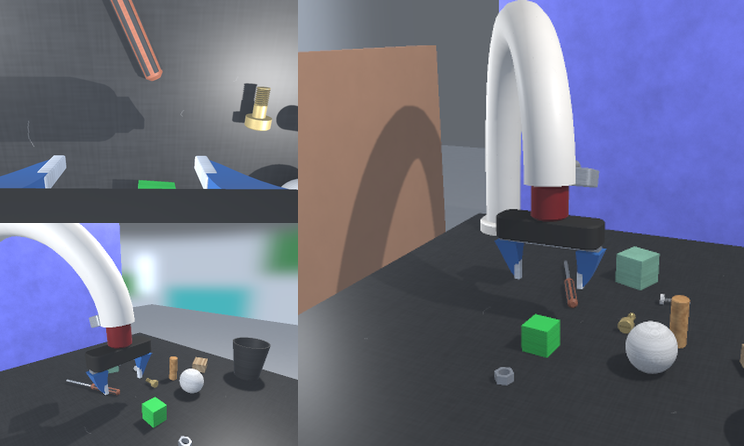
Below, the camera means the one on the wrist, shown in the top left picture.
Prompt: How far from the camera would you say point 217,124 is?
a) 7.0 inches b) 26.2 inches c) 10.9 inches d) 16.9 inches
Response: a) 7.0 inches

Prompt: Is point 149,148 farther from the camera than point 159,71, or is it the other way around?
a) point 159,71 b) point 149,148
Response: b) point 149,148

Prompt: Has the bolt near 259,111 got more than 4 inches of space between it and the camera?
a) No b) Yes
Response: b) Yes

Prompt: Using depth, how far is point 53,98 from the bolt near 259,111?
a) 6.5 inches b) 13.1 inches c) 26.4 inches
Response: a) 6.5 inches

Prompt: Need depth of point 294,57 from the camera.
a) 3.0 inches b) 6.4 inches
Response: b) 6.4 inches

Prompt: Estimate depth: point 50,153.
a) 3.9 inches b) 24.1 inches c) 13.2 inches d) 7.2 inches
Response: d) 7.2 inches

